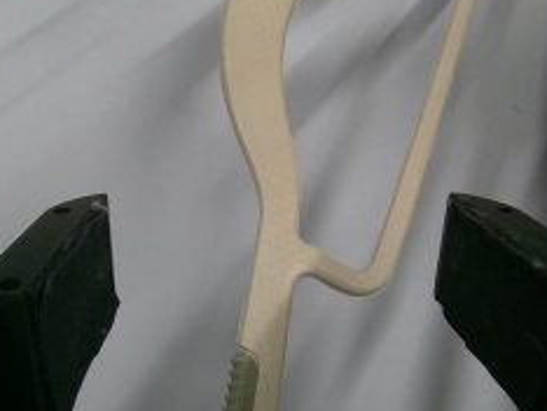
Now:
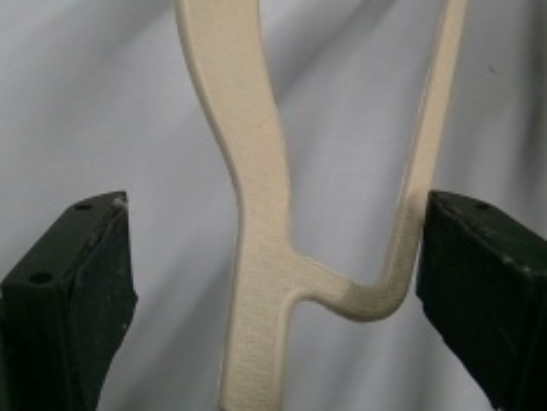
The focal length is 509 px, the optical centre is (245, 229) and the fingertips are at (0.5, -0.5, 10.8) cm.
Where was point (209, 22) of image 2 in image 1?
[244, 65]
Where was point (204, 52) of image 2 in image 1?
[238, 87]
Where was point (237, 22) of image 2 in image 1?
[266, 65]
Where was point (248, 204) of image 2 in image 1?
[266, 203]
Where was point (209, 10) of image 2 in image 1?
[245, 55]
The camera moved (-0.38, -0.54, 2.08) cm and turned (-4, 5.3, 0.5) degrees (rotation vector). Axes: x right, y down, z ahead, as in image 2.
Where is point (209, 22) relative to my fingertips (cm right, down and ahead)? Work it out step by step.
Match in image 1: (244, 65)
Lens distortion: too large to triangulate
Estimated depth ≈ 8.9 cm
Right of the camera = (x - centre x) * depth / focal length = (209 - 245) * 8.9 / 509 = -0.6 cm
Down from the camera = (y - centre y) * depth / focal length = (22 - 229) * 8.9 / 509 = -3.6 cm
Offset = (right, down, depth) - fingertips = (-0.6, -3.6, 8.9) - (0.5, -0.5, 10.8) = (-1.1, -3.1, -1.9) cm
Between the fingers? no
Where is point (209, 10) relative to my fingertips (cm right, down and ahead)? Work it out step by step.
Match in image 1: (245, 55)
Lens distortion: too large to triangulate
Estimated depth ≈ 8.9 cm
Right of the camera = (x - centre x) * depth / focal length = (209 - 245) * 8.9 / 509 = -0.6 cm
Down from the camera = (y - centre y) * depth / focal length = (10 - 229) * 8.9 / 509 = -3.8 cm
Offset = (right, down, depth) - fingertips = (-0.6, -3.8, 8.9) - (0.5, -0.5, 10.8) = (-1.1, -3.3, -1.9) cm
Between the fingers? no
